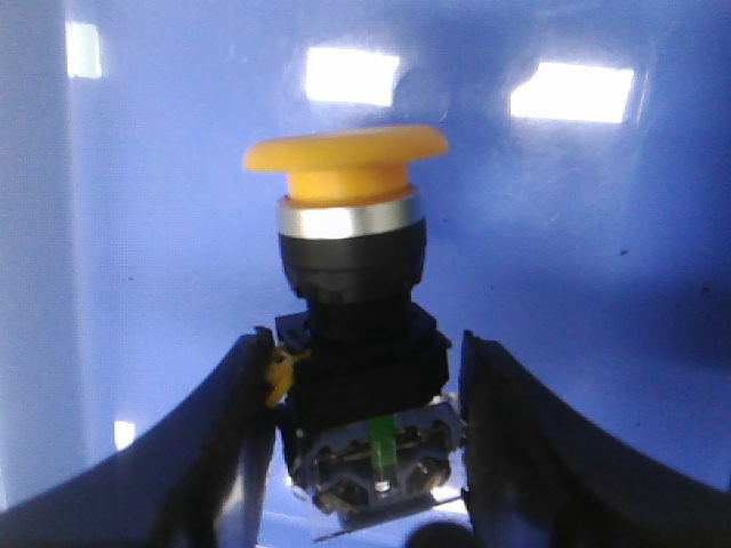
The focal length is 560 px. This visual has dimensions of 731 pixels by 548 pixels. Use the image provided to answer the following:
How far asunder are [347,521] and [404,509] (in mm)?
12

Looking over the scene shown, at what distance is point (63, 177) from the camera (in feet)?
0.574

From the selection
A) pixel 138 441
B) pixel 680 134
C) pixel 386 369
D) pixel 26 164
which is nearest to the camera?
pixel 138 441

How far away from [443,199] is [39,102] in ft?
0.397

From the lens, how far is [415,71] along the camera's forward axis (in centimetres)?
15.0

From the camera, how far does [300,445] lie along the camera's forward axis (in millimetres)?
110

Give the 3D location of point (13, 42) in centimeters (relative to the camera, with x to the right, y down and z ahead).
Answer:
(-9.8, -5.7, 15.7)

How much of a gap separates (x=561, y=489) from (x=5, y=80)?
172mm

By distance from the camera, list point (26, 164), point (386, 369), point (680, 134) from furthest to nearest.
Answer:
1. point (26, 164)
2. point (680, 134)
3. point (386, 369)

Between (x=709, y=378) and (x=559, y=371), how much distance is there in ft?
0.131

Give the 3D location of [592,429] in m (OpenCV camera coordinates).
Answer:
(0.033, 0.027, 0.083)

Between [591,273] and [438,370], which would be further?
[591,273]

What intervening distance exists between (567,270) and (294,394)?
8.8 centimetres

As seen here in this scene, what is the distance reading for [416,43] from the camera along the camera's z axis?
0.148 metres

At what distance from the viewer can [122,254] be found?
181 mm

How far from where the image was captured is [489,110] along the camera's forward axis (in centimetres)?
14.9

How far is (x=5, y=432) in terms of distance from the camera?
0.603ft

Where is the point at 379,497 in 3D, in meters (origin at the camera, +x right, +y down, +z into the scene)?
(0.003, 0.050, 0.113)

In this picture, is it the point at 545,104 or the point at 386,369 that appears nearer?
the point at 386,369

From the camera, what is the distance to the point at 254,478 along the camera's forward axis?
10.1cm

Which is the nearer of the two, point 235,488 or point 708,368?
point 235,488

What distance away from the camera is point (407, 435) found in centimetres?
11.4

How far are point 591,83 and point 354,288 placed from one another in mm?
85
